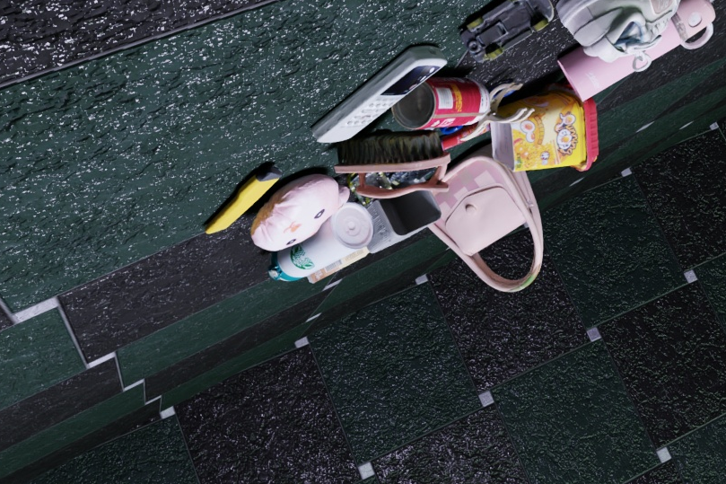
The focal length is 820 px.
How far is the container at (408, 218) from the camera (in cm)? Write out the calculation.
Edge pixels: (368, 245), (440, 210)
Actual span across the line of sight: about 12.2 cm
Span in pixels = sqrt((440 - 368)^2 + (245 - 210)^2) = 80 px
Distance = focal length * actual span / span in pixels = 820 * 12.2 / 80 = 125.0 cm
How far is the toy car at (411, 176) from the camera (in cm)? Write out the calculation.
Edge pixels: (385, 175), (436, 169)
Actual span across the line of sight: about 7.3 cm
Span in pixels = sqrt((436 - 385)^2 + (175 - 169)^2) = 51 px
Distance = focal length * actual span / span in pixels = 820 * 7.3 / 51 = 117.4 cm
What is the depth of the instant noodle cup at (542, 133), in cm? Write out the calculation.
Edge pixels: (497, 112), (596, 112)
Actual span across the line of sight: about 13.9 cm
Span in pixels = 596 - 497 = 99 px
Distance = focal length * actual span / span in pixels = 820 * 13.9 / 99 = 115.1 cm
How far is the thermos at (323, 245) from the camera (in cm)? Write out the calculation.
Edge pixels: (272, 278), (369, 212)
Actual span across the line of sight: about 16.8 cm
Span in pixels = sqrt((369 - 272)^2 + (278 - 212)^2) = 117 px
Distance = focal length * actual span / span in pixels = 820 * 16.8 / 117 = 117.7 cm
